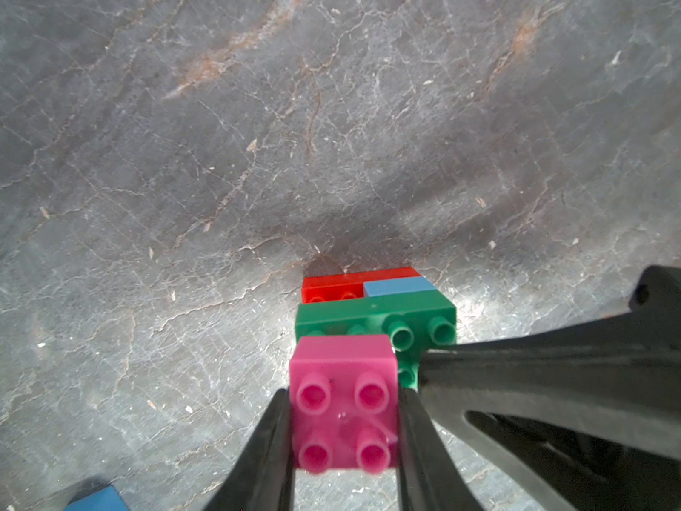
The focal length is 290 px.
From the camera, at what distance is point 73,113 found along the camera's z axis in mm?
138

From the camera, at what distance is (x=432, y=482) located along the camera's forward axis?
6.0 cm

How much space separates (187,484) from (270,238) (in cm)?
15.8

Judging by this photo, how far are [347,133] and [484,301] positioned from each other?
12.3 centimetres

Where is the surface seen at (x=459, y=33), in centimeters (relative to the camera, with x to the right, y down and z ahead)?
(6.1, -10.7, 14.4)

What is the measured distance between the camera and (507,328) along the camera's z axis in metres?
0.178

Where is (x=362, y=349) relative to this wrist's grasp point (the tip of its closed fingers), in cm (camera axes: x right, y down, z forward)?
(0.6, -2.2, -1.0)

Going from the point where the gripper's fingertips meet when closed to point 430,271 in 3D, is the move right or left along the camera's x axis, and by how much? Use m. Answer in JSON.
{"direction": "right", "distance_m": 0.053}

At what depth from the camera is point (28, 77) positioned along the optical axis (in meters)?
0.133

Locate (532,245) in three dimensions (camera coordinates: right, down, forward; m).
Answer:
(0.114, -0.006, 0.169)

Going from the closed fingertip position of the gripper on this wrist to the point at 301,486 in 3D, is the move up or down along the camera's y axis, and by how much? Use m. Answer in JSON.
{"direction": "down", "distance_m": 0.093}

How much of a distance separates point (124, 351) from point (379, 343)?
0.510 feet

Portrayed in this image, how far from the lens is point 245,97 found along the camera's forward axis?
0.466ft

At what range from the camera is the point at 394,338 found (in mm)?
108

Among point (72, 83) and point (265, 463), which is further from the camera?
point (72, 83)

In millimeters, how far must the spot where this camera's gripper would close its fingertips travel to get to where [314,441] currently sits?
19

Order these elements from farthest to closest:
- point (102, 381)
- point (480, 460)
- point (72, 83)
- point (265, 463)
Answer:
point (480, 460) → point (102, 381) → point (72, 83) → point (265, 463)

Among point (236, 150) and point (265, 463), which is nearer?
point (265, 463)

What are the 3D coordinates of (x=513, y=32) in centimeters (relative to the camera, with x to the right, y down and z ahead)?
(9.0, -10.9, 14.5)

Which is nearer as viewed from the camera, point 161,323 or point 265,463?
point 265,463

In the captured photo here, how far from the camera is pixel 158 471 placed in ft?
0.589

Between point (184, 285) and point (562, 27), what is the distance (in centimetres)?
24.0

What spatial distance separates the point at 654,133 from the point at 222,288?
260 millimetres

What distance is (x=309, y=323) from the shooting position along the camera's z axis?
109 millimetres

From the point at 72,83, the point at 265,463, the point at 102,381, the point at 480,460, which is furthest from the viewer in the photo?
the point at 480,460

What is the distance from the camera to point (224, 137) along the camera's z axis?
14.5 cm

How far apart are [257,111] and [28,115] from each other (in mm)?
109
